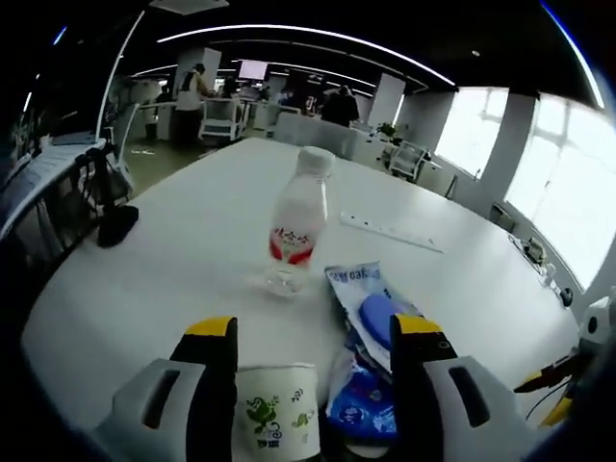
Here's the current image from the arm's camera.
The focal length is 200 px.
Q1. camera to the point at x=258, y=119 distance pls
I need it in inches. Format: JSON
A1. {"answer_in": 164.2}

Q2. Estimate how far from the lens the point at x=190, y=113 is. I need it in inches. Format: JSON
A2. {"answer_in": 100.1}

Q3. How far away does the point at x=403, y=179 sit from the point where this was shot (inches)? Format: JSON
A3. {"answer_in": 130.0}

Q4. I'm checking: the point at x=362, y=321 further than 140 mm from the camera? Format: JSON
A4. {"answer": true}

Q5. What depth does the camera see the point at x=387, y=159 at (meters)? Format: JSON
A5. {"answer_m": 3.122}

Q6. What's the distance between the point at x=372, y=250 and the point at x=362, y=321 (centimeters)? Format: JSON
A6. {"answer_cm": 18.8}

